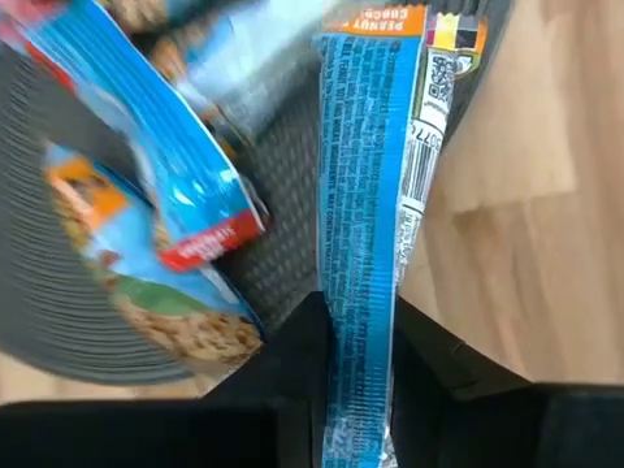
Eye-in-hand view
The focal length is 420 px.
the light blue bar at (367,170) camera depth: 0.089 metres
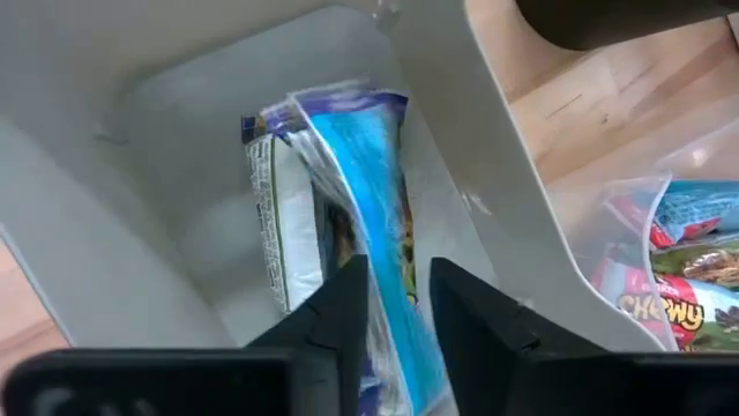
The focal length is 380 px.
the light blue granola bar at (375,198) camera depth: 0.128 metres
